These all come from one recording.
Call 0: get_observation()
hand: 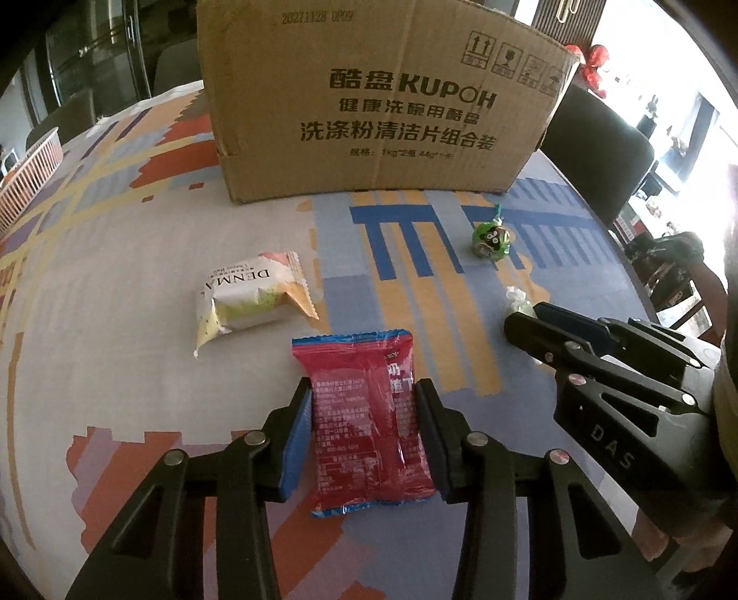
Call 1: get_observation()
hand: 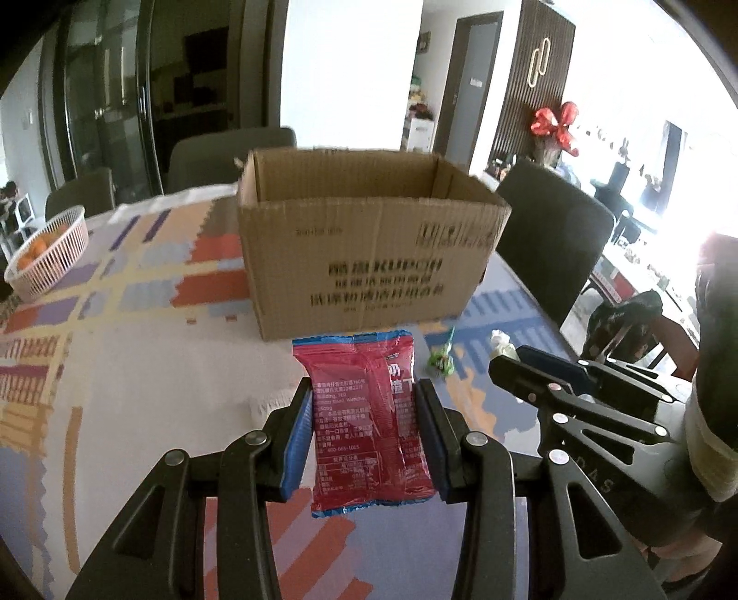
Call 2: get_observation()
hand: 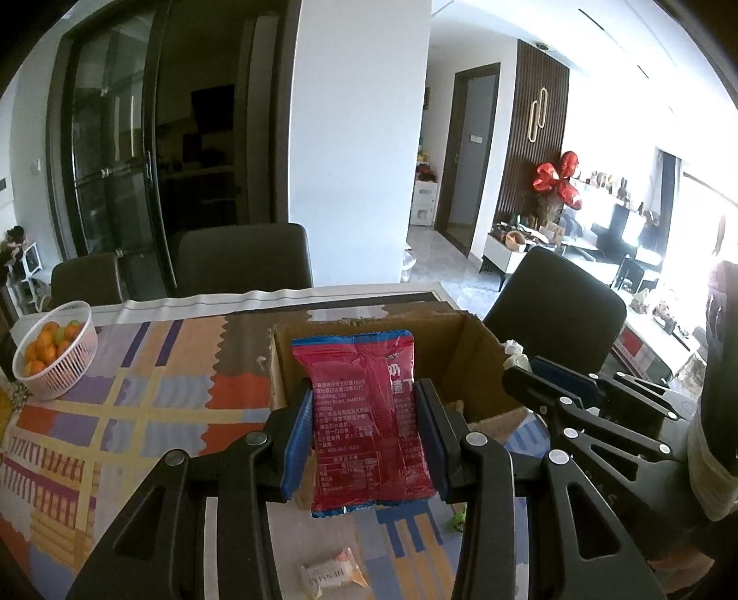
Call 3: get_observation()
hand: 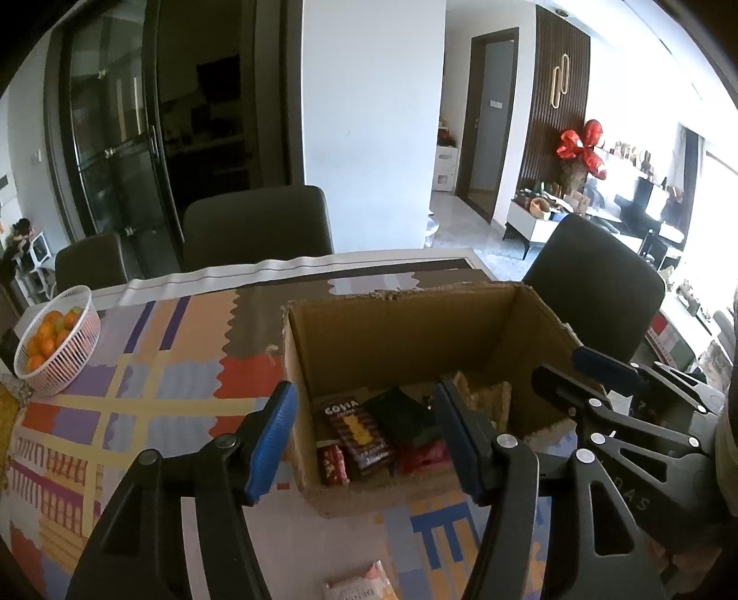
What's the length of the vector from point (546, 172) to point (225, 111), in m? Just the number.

3.296

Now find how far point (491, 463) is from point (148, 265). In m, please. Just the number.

1.923

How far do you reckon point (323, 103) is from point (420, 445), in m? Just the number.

1.208

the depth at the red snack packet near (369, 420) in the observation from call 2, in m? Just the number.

0.108

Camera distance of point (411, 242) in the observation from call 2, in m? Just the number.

3.009

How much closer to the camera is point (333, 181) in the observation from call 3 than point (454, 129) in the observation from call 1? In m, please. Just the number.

1.669

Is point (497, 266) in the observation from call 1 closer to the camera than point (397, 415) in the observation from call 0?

No

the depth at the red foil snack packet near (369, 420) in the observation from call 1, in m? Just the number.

0.108

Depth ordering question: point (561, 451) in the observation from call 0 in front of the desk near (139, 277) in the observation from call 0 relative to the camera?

Yes

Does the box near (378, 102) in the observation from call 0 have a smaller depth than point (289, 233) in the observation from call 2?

Yes

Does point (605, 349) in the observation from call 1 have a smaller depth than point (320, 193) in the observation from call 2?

Yes

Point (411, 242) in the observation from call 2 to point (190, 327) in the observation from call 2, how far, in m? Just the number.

2.783

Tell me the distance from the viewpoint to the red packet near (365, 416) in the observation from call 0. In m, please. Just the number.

0.108

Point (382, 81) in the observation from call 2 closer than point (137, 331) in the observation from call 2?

No

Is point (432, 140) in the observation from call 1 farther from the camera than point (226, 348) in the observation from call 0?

Yes

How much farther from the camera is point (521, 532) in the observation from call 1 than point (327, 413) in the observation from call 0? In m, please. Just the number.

0.053

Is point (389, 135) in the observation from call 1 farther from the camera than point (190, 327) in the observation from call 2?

Yes

